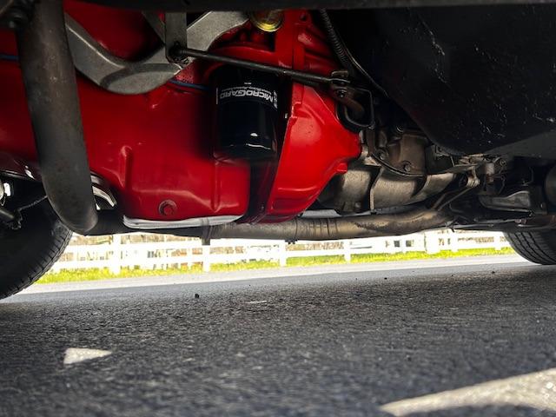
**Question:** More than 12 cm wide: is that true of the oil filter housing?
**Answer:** no

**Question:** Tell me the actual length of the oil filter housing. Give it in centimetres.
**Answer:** 12.7

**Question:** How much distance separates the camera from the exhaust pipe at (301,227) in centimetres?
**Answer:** 118.1

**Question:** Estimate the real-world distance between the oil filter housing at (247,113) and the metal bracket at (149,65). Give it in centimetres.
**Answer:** 14.1

